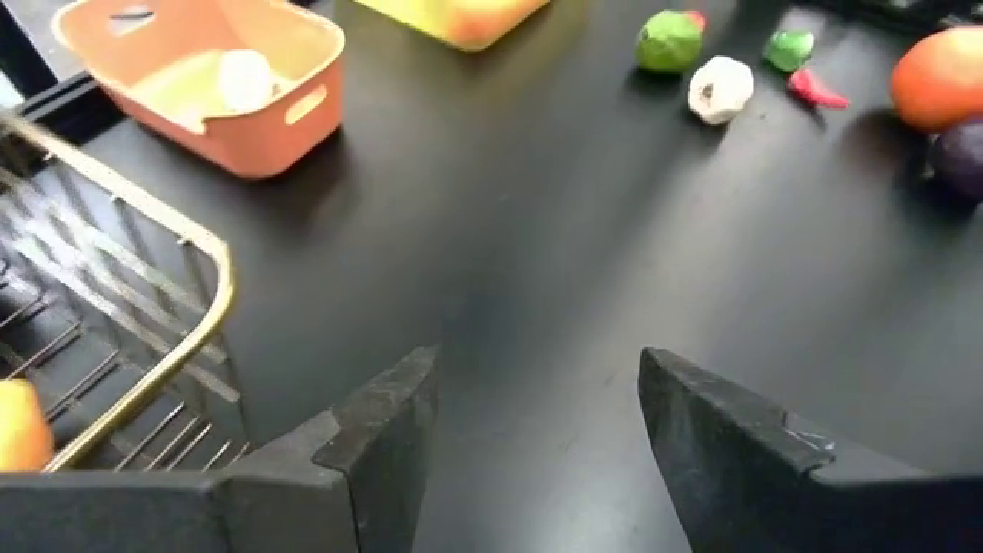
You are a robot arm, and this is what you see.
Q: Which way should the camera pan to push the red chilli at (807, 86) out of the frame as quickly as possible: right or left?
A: left
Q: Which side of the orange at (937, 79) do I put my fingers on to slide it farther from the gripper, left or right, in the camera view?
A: left
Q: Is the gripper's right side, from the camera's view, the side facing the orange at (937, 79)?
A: yes
